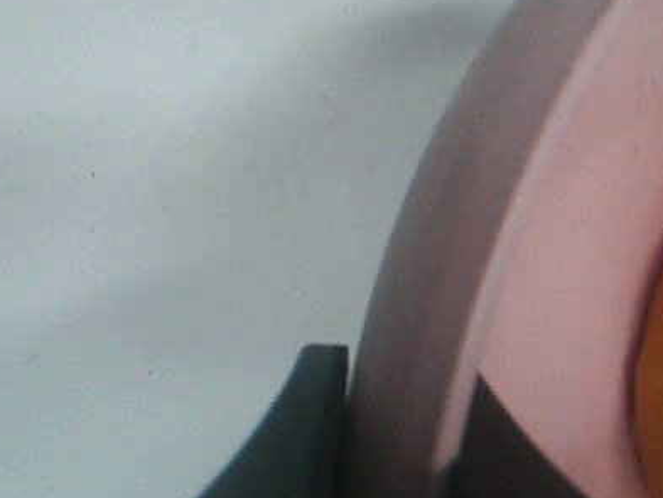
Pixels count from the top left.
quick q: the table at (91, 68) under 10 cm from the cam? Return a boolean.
False
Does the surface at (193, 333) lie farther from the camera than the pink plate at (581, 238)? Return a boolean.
True
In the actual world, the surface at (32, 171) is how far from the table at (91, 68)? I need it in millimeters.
30 mm
